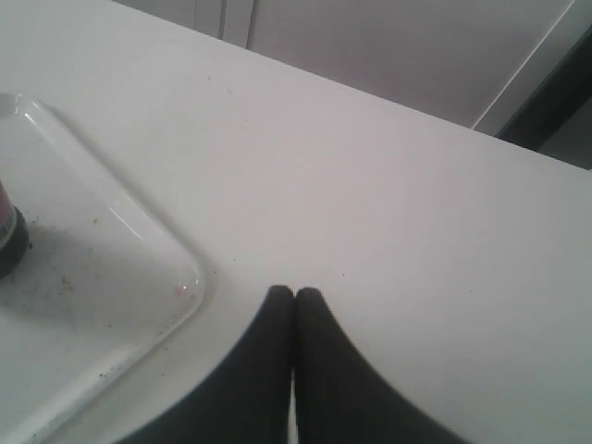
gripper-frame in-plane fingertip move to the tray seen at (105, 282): left: 132 mm, then down: 96 mm
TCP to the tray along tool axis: 187 mm
